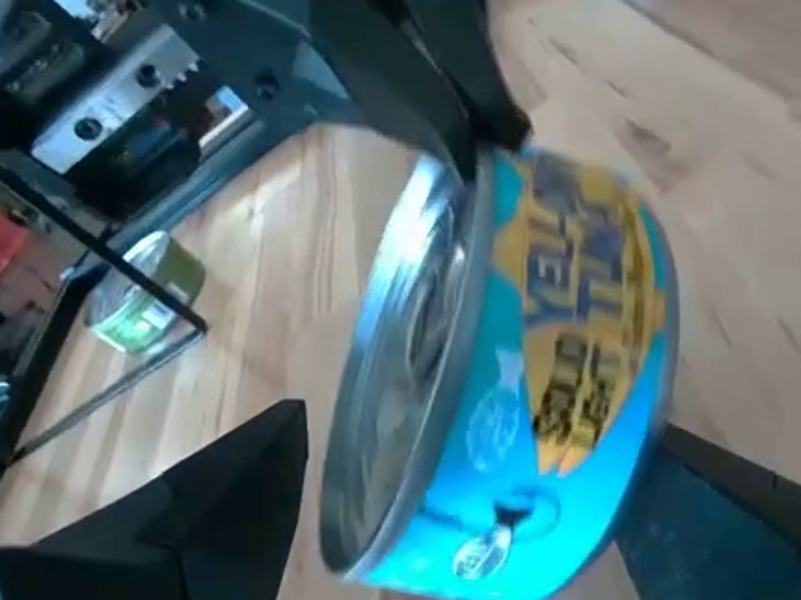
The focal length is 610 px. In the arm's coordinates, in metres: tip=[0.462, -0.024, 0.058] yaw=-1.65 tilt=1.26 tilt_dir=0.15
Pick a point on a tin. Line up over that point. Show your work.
Tin: pixel (509, 375)
Where the gripper would land: (609, 571)
Offset right in the picture ≈ 0.020 m (measured parallel to the ground, though from here the point appears left of the landing spot)
Offset up in the picture ≈ -0.013 m (measured parallel to the ground, though from here the point appears above the landing spot)
Picture right, in the arm's axes = (cos(yaw), sin(yaw)) = (cos(-1.65), sin(-1.65)) = (-0.079, -0.997)
Picture up, in the arm's axes = (-sin(yaw), cos(yaw)) = (0.997, -0.079)
Move = offset right × picture right + offset up × picture up = 0.020 × (-0.079, -0.997) + (-0.013) × (0.997, -0.079) = (-0.015, -0.019) m
New position = tip + move = (0.462, -0.024) + (-0.015, -0.019) = (0.447, -0.043) m
Distance to move = √((-0.015)² + (-0.019)²) = 0.024 m
Lined up before moving (within 0.02 m)? 0.024 ≥ 0.02, so no
